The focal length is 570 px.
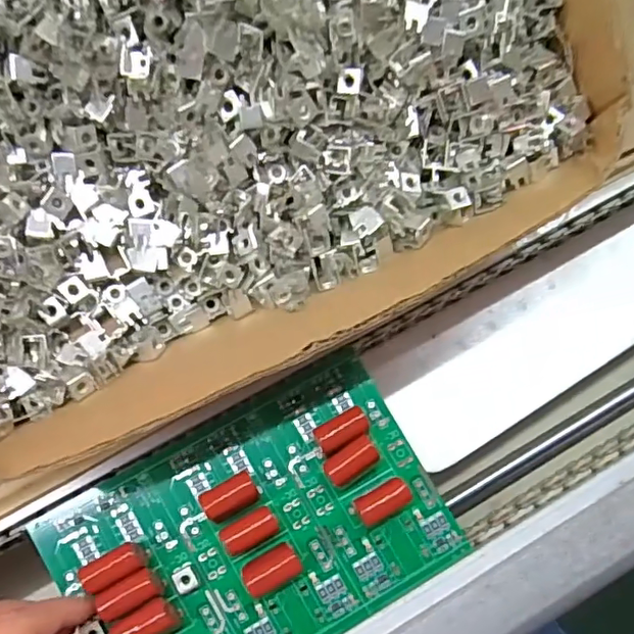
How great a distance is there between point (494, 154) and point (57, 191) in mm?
202

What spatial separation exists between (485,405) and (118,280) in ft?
0.730

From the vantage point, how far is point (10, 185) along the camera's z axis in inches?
10.37

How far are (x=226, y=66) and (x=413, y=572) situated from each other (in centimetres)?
24.8

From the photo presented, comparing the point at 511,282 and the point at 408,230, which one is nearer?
the point at 408,230

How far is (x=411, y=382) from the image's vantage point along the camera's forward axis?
1.152ft

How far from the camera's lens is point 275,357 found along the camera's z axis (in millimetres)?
235

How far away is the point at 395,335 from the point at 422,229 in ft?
0.301

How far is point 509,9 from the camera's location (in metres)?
0.283

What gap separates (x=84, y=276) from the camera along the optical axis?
26.6 centimetres

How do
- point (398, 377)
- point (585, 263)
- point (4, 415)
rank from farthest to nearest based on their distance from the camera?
point (585, 263) → point (398, 377) → point (4, 415)

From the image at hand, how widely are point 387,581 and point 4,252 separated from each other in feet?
0.766

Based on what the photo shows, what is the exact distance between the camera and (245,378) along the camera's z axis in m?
0.227

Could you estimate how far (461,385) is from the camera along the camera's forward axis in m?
0.353

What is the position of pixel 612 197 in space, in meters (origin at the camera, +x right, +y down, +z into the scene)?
(0.168, -0.063, 0.341)

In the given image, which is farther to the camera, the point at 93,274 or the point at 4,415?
the point at 93,274

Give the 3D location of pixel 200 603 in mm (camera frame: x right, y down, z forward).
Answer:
(-57, 140, 255)

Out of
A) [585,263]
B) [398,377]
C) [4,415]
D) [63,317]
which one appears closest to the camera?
[4,415]

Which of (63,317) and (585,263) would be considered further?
(585,263)

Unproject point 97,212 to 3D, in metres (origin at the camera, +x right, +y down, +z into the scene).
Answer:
(-0.099, -0.043, 0.272)

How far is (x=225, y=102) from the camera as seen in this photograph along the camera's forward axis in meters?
0.275

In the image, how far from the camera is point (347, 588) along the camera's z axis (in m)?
0.261
